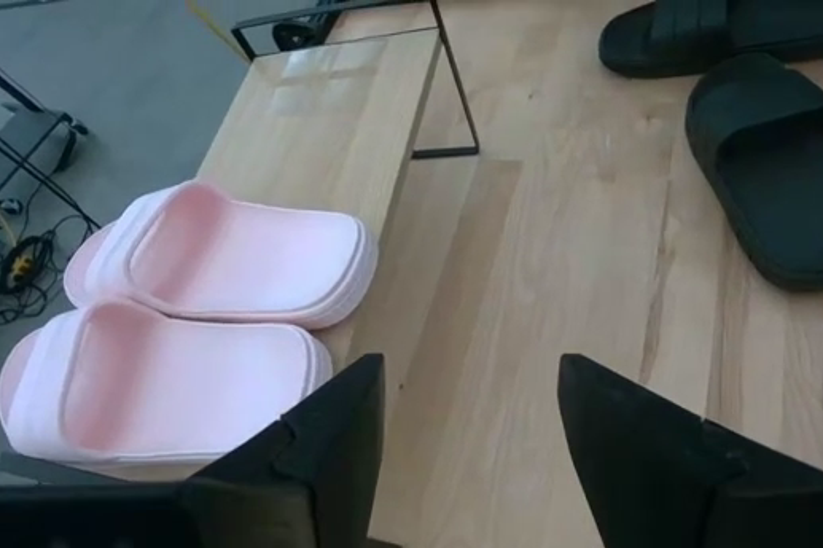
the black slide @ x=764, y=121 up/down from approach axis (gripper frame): 4.4 cm up.
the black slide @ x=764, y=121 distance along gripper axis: 32.9 cm.
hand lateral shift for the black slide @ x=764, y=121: 25.2 cm right.
